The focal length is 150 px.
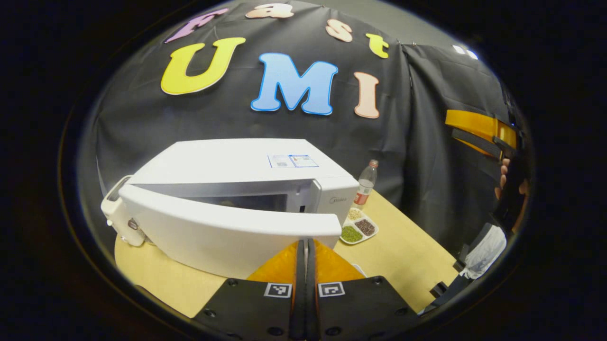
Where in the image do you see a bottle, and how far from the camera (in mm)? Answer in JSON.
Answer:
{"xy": [365, 183], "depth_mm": 526}

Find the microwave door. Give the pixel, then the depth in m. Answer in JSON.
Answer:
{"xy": [227, 232], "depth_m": 0.124}

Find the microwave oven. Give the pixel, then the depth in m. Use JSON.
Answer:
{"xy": [246, 166], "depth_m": 0.256}

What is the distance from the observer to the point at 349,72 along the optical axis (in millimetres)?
592

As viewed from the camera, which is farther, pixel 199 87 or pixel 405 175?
pixel 405 175

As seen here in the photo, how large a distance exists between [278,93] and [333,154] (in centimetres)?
42.5

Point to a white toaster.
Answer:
(116,215)

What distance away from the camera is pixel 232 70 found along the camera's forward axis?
1.359 ft

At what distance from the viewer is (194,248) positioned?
13.5 centimetres

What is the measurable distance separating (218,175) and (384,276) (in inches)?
19.95

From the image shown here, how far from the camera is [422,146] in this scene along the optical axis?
28.04 inches

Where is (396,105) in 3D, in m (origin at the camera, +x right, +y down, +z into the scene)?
(0.596, -0.498, 0.756)

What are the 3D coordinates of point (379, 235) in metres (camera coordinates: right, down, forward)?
(0.274, 0.260, 0.462)

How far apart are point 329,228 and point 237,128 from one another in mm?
563

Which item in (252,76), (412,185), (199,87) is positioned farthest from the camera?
(412,185)

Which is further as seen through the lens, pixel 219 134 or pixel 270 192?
pixel 219 134

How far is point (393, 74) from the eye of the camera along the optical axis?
0.662 metres

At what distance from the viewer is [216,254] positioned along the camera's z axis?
0.141m

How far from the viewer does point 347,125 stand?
2.370 feet

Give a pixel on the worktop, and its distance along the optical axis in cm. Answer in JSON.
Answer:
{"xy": [403, 251], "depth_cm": 38.1}

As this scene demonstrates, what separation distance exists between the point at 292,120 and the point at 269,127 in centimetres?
10.6

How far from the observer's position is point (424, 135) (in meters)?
0.692
